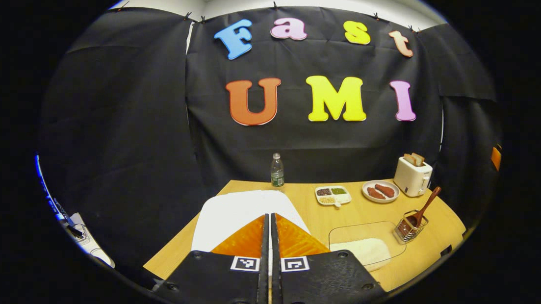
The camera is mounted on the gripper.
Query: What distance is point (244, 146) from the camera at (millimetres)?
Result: The camera is 891 millimetres from point (244, 146).
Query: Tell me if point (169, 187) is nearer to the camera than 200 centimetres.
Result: Yes
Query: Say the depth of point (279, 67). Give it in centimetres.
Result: The depth is 78.5 centimetres.
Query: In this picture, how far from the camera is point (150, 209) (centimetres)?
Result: Roughly 65.1 centimetres.
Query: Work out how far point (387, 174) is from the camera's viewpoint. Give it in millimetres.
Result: Looks like 812 millimetres.
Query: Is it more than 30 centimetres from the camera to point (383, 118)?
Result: Yes
